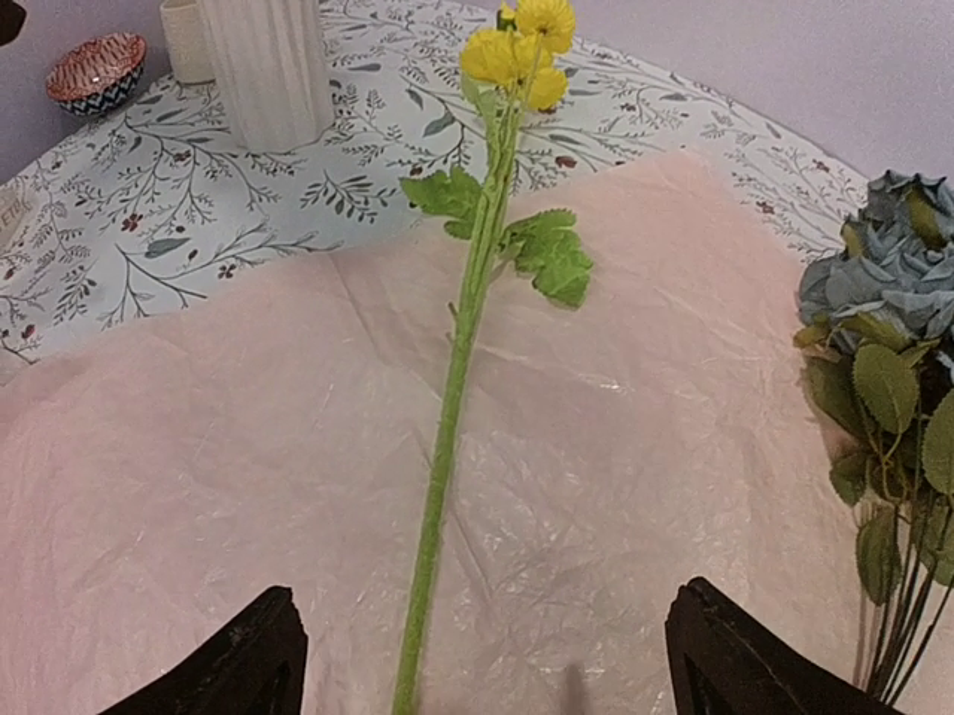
In image terms, the vertical direction the yellow flower located at [555, 30] must move to reach the pink wrapping paper located at [230, 447] is down.
The gripper lines up with the yellow flower located at [555, 30] by moving to the right.
Direction to move the gripper sideways, toward the pink wrapping paper located at [230, 447]: left.
Which way the yellow flower located at [555, 30] moves to reach the white vase located at [266, 48], left or right in the image: left.
The vertical direction in the picture that takes the white vase located at [266, 48] to the pink wrapping paper located at [230, 447] is down.
